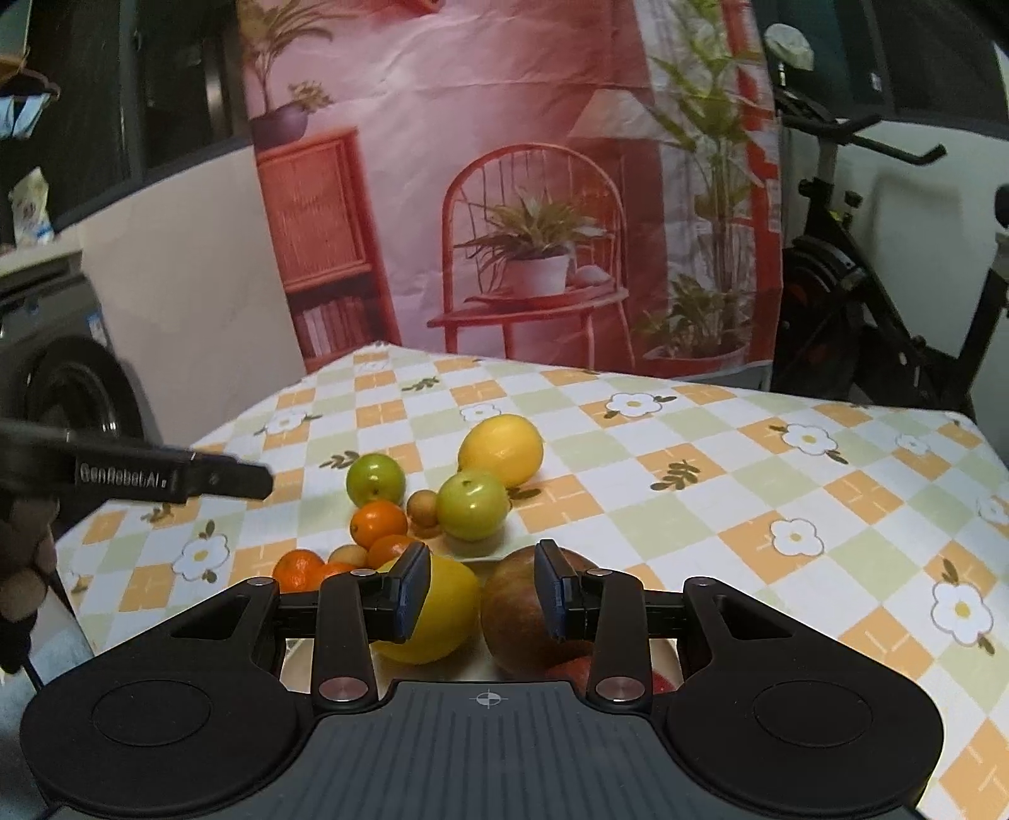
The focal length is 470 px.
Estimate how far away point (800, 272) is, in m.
1.03
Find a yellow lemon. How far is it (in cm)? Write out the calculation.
Pixel: (502, 445)
Opposite edges: (467, 434), (541, 462)
Span in the image = √((541 − 467)² + (462 − 434)²) = 79 px
True span ≈ 5.7 cm
Distance from the camera = focal length × true span ÷ span in the image = 470 × 5.7 ÷ 79 = 33.9 cm
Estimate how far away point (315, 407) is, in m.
0.55
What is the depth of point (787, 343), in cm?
115.4
